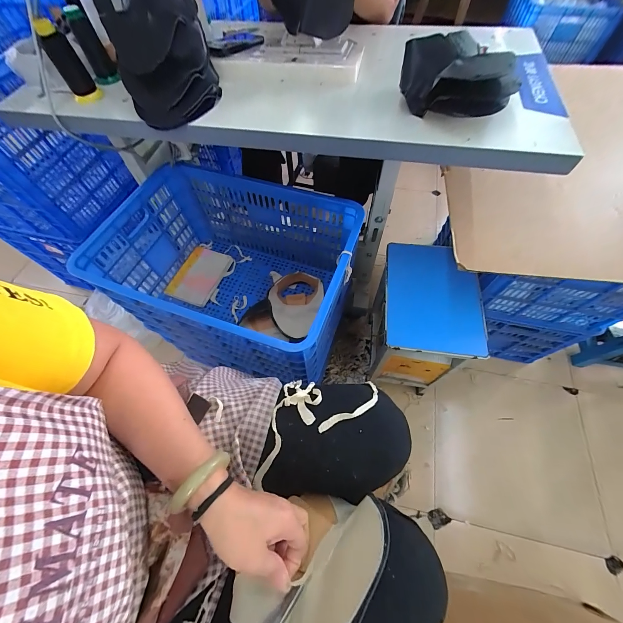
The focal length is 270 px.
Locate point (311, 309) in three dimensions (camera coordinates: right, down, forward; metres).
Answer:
(-0.001, -0.006, 0.827)

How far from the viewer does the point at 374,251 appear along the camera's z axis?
92.9cm

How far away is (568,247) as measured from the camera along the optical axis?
59.6 cm

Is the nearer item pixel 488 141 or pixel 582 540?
pixel 488 141

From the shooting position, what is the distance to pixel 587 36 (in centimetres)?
119.7

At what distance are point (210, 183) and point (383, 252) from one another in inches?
33.71

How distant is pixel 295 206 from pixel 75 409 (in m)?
0.650

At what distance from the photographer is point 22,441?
0.160m

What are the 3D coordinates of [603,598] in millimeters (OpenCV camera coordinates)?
(791, 776, 740)

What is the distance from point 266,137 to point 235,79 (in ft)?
0.946

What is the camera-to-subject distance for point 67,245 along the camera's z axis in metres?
0.937

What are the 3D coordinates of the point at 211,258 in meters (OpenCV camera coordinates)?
(-0.347, -0.183, 0.953)

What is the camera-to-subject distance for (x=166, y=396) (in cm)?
30.6

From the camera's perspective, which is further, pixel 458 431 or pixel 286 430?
pixel 458 431

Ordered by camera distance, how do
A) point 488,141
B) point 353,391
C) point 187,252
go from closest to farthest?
point 353,391
point 488,141
point 187,252

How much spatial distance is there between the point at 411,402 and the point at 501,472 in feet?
1.078

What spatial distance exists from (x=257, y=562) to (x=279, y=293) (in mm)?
695

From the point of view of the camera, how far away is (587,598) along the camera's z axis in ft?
2.422

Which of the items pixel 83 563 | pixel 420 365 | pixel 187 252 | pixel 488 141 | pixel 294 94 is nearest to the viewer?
pixel 83 563

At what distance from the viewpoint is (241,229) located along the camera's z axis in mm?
931

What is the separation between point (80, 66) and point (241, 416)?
0.821 meters

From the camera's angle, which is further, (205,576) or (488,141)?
(488,141)

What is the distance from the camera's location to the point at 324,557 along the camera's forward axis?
0.294 metres
